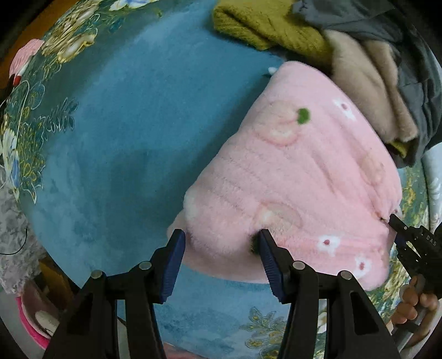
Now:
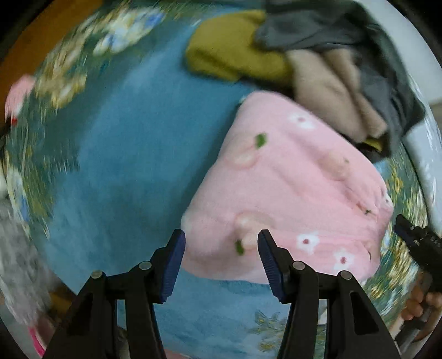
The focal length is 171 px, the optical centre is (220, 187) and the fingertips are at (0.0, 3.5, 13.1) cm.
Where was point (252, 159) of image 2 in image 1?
[292, 136]
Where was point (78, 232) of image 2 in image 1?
[67, 199]
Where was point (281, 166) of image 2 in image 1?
[322, 153]
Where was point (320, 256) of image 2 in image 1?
[340, 259]
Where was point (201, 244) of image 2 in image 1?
[210, 235]
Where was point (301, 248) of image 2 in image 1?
[322, 249]
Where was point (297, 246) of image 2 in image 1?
[318, 247]
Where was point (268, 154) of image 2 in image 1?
[310, 135]
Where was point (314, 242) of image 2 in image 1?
[336, 243]
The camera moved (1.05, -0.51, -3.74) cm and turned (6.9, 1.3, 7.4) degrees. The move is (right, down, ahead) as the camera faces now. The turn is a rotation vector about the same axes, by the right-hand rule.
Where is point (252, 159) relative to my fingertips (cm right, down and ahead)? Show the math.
In image 1: (292, 136)
Lens distortion: too large to triangulate
Estimated depth: about 15.5 cm
Right of the camera = (x - centre x) * depth / focal length = (252 - 220) * 15.5 / 171 = 2.9 cm
Down from the camera = (y - centre y) * depth / focal length = (159 - 187) * 15.5 / 171 = -2.5 cm
From the fingertips = (right, down, depth) - fingertips = (2.9, -2.5, 15.5) - (0.0, 3.5, 13.1) = (2.9, -6.0, 2.4) cm
Is that point where the fingertips would close? no
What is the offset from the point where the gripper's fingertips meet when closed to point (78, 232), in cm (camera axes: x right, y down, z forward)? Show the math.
In image 1: (67, 199)
Lens distortion: too large to triangulate
Estimated depth: about 21.0 cm
Right of the camera: about -24.5 cm
Down from the camera: about 7.8 cm
From the fingertips = (right, down, depth) - fingertips = (-24.5, 7.8, 21.0) - (0.0, 3.5, 13.1) = (-24.5, 4.3, 7.9) cm
Is that point where the fingertips would close? no
